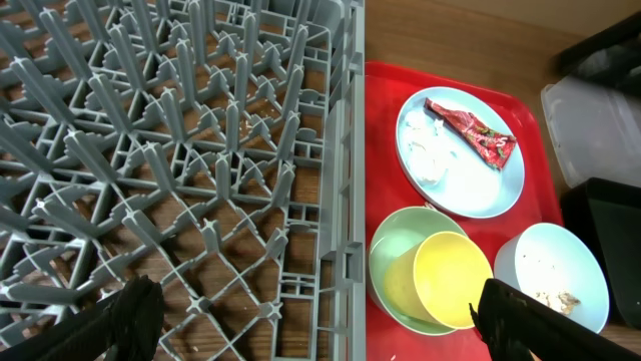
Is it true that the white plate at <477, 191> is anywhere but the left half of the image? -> yes
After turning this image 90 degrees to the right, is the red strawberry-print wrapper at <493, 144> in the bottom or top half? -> bottom
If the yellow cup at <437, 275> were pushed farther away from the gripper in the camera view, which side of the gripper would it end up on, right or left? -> right
